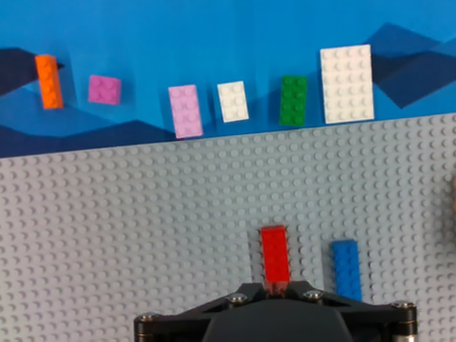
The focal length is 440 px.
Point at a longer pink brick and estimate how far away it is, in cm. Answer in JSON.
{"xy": [183, 94], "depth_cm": 27.8}
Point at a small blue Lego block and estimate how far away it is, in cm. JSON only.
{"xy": [344, 246], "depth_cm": 29.4}
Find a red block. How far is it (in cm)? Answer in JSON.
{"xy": [272, 234], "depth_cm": 29.1}
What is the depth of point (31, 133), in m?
0.284
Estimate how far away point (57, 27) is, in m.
0.276
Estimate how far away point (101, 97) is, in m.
0.275
